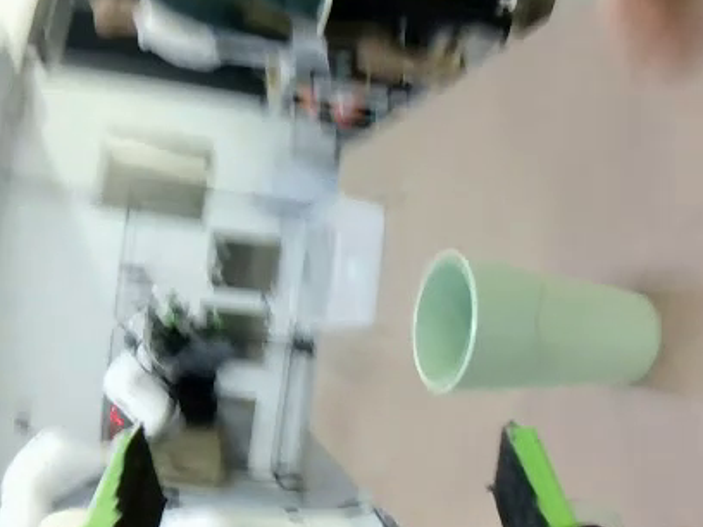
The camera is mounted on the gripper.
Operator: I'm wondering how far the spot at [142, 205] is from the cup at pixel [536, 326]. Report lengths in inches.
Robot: 158.4 in
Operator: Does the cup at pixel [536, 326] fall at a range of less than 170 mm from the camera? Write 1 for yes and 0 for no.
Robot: 0
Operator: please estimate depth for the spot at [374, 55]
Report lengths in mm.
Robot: 2531 mm
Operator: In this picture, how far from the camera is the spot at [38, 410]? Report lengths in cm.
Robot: 382.9 cm
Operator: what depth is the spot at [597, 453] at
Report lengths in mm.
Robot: 449 mm
